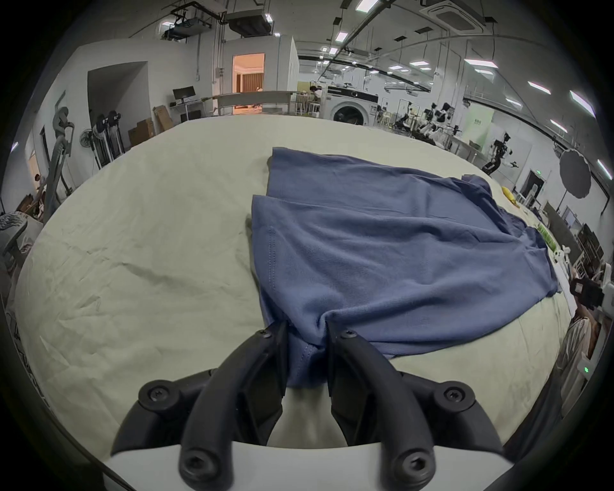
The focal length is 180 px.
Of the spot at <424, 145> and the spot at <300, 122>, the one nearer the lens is the spot at <300, 122>.
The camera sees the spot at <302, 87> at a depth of 17 ft.
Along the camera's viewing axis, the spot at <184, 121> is 12 ft out.
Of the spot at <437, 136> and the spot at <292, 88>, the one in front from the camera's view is the spot at <437, 136>.
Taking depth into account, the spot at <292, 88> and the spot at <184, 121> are 13 ft apart.
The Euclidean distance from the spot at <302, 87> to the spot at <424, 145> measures 23 ft.
